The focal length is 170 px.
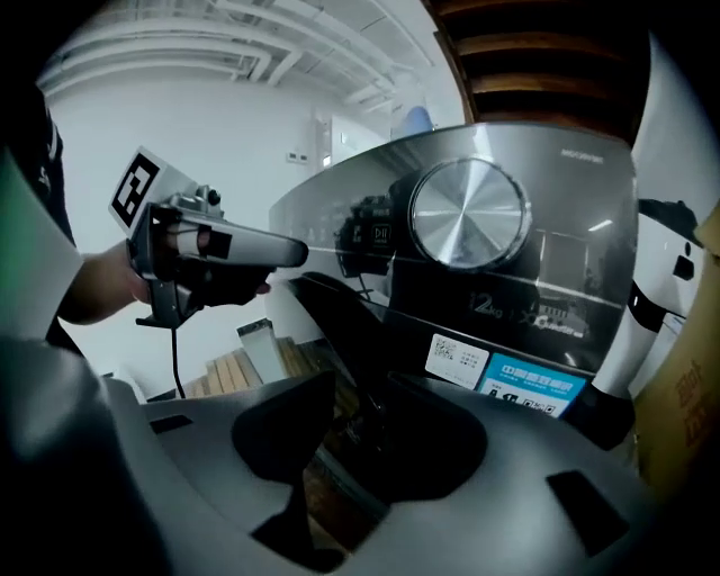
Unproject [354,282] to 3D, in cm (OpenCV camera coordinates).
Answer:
(-0.6, -0.7, 15.8)

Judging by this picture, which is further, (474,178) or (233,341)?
(233,341)

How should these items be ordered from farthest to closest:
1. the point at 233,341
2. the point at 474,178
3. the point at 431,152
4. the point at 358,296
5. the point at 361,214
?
the point at 233,341 → the point at 358,296 → the point at 361,214 → the point at 431,152 → the point at 474,178

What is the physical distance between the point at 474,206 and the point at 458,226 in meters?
0.012

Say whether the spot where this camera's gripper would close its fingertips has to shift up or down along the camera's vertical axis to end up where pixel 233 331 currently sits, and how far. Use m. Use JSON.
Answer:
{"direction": "down", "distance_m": 0.286}

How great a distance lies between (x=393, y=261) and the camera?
12.3 centimetres

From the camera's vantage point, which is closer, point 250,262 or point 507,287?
point 507,287

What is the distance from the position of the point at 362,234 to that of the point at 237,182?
1490mm

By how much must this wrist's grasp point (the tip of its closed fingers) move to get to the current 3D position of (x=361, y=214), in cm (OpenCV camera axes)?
(0.7, -11.6, 2.8)

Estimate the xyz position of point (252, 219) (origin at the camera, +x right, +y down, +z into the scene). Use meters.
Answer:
(-0.867, -0.560, 1.165)

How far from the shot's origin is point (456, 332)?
0.100m

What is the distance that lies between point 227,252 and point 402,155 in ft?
0.466

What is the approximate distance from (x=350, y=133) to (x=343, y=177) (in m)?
2.097

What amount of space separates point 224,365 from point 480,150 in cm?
161.7

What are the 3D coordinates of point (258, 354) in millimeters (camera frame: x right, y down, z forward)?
(-793, 499, 1146)

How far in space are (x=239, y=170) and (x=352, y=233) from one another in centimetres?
151.2

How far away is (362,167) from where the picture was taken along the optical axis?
12.4cm

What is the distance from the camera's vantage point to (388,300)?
134 millimetres

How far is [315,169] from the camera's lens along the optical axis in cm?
140.8

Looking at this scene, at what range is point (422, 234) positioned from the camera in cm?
9.1

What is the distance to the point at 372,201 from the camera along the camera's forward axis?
0.124 metres

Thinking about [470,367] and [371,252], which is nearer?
[470,367]

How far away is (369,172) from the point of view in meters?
0.121

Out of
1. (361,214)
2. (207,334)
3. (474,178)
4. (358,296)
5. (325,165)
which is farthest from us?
(325,165)

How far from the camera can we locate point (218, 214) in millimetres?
140

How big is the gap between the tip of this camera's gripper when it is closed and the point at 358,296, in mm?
71

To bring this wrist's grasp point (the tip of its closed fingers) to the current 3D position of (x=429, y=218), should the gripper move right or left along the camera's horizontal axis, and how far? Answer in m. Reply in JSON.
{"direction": "right", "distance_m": 0.044}
